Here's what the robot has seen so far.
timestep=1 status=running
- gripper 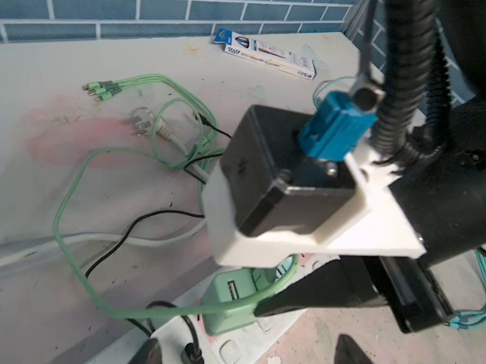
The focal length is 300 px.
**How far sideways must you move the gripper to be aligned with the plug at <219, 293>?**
15mm left

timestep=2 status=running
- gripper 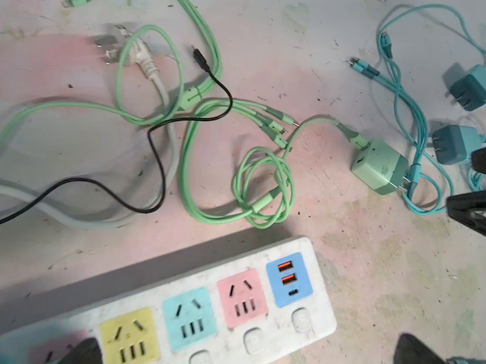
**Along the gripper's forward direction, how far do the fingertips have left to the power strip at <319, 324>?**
105mm

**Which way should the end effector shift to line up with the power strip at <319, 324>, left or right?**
right

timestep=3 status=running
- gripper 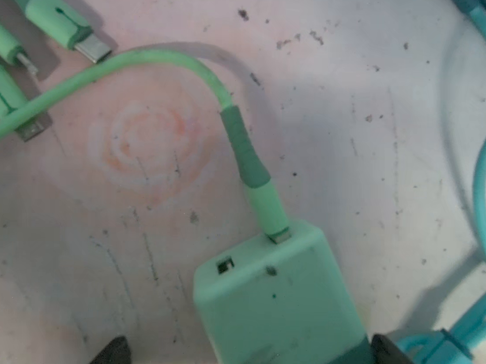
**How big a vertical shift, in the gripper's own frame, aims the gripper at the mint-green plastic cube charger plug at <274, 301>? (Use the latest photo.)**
26mm up

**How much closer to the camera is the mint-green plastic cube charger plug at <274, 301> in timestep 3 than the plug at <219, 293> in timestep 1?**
108mm

